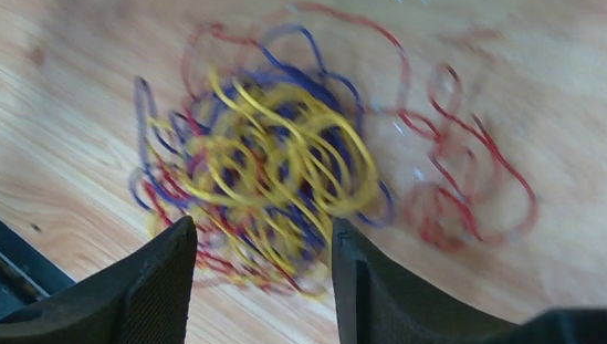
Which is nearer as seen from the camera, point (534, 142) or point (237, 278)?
point (534, 142)

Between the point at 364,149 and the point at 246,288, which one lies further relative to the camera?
the point at 246,288

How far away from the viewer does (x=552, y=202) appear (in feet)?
0.579

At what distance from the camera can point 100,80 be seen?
10.77 inches

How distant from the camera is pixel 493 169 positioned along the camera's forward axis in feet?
0.606

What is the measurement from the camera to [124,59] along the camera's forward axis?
26.5cm

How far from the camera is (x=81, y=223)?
282 mm

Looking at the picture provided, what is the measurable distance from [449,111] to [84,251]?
22.2cm

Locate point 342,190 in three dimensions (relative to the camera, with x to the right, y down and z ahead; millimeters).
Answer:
(14, 7, 175)

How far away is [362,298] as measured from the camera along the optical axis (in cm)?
9.2

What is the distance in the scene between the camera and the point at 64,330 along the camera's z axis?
0.204 feet

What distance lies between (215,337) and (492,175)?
155 mm

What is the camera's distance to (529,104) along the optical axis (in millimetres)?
179

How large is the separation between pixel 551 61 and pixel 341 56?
8.2cm

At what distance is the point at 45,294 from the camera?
309 millimetres

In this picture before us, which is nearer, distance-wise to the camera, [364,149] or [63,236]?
[364,149]

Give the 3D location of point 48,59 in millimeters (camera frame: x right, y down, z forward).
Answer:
(-162, -72, 293)

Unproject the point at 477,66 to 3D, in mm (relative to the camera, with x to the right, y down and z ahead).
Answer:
(67, -41, 187)

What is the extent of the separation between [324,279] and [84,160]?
16.7 cm

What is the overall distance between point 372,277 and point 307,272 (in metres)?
0.111

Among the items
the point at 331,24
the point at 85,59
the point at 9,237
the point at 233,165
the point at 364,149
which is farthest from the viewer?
the point at 9,237

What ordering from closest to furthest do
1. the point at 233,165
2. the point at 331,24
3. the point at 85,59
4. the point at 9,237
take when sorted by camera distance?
the point at 233,165 → the point at 331,24 → the point at 85,59 → the point at 9,237
